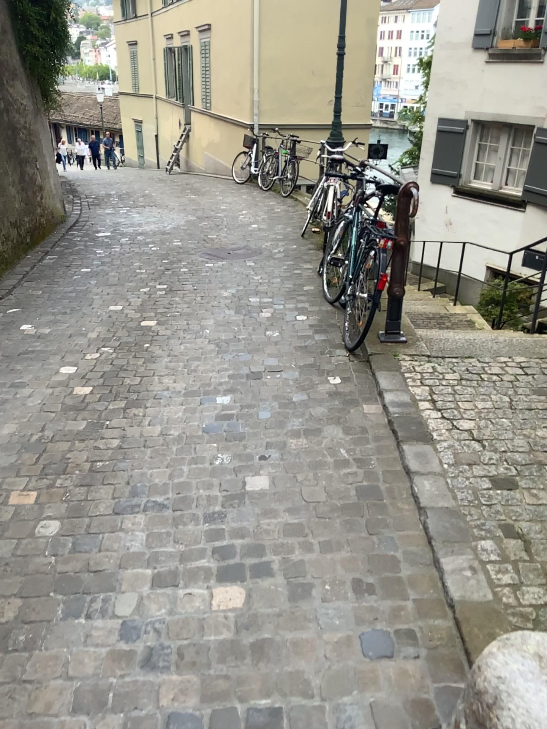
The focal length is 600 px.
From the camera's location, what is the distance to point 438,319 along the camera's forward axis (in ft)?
14.4

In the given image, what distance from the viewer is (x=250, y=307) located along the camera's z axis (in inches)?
184

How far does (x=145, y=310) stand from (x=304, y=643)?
333 centimetres

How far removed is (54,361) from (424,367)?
2233 mm

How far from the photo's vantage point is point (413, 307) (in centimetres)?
470

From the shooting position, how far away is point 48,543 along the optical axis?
2.14m

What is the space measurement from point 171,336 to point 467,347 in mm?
1927

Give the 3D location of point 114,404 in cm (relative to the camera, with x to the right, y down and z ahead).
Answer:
(-83, 25, 316)

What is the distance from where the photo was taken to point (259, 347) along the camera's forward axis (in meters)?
3.87

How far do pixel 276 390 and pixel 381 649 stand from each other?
1738 millimetres

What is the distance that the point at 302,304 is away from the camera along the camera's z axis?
4.73m

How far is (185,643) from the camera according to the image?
1723 millimetres

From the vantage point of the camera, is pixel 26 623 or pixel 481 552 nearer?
pixel 26 623

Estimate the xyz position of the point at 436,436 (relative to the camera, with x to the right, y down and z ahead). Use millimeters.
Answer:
(732, 354, 2701)

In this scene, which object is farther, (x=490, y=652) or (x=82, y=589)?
(x=82, y=589)

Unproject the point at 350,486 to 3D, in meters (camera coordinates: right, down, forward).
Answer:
(0.31, 0.52, 2.42)

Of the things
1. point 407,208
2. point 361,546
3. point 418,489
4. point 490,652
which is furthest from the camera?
point 407,208

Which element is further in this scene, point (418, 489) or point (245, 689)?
point (418, 489)

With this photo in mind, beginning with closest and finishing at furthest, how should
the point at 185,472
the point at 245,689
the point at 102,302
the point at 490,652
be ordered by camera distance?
the point at 490,652, the point at 245,689, the point at 185,472, the point at 102,302

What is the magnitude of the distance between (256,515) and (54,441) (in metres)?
1.12

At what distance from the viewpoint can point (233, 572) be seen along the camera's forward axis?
1.98m

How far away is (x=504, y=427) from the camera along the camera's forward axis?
275 cm

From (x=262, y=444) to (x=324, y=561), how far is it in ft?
2.69
